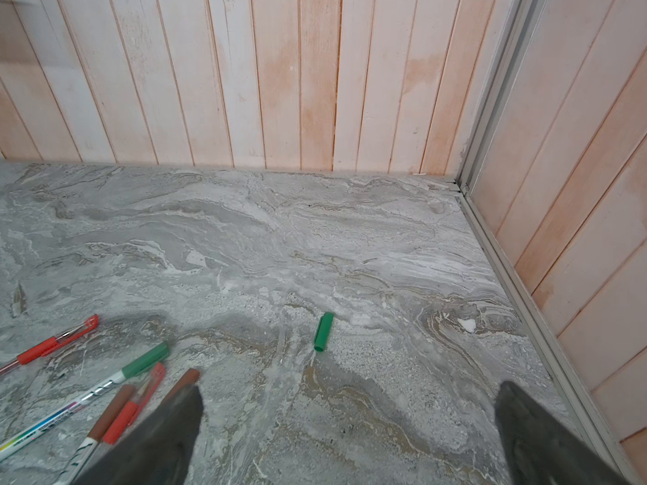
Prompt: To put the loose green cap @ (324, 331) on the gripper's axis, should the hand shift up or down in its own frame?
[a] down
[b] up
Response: [a] down

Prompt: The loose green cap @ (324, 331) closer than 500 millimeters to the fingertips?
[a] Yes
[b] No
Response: [a] Yes

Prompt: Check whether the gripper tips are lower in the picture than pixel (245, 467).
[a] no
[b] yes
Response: [a] no

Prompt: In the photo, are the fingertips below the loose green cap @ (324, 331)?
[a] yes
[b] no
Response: [a] yes

